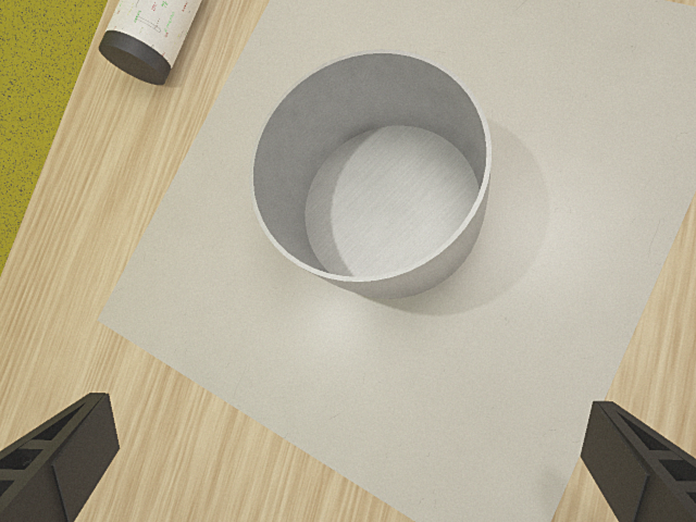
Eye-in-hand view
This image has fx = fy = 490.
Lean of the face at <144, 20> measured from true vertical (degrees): 54°
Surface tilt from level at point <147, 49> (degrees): 58°
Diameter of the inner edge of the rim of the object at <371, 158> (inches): 5.8 inches
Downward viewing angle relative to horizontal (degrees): 71°
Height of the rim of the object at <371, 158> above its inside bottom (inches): 3.6 inches
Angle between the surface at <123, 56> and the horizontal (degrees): 90°
